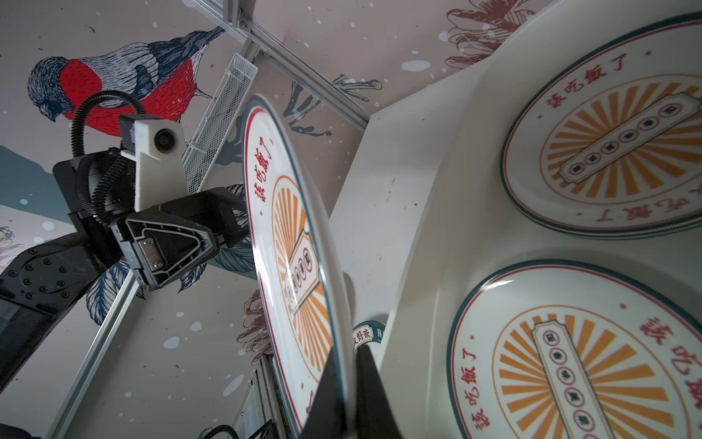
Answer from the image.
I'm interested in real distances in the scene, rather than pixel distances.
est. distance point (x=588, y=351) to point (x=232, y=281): 70 cm
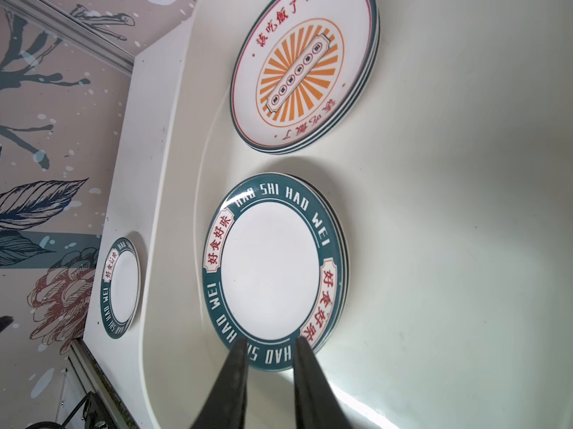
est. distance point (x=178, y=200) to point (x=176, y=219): 2 cm
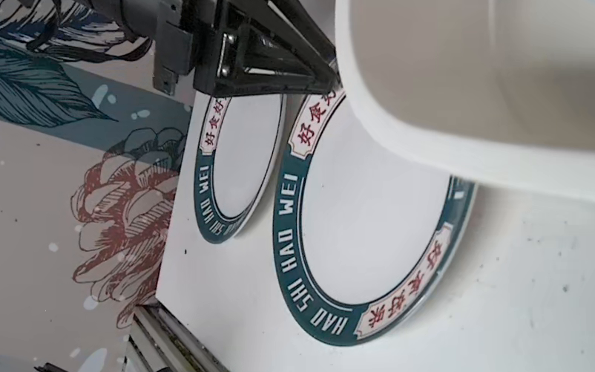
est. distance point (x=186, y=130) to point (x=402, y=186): 49 cm
